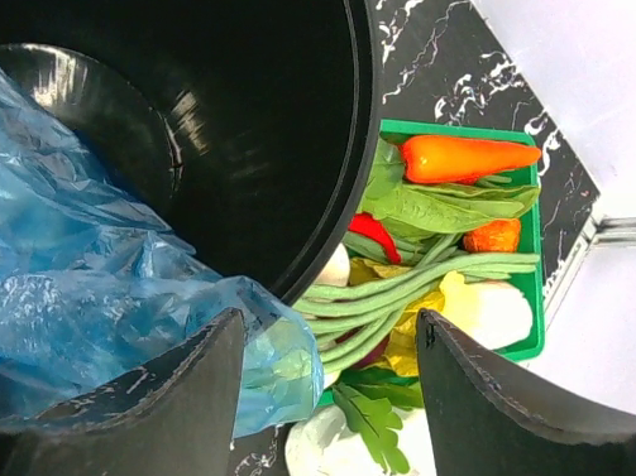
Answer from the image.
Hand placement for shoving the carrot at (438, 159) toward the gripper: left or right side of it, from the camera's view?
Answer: Right
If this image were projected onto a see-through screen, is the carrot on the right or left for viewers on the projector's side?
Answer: Right
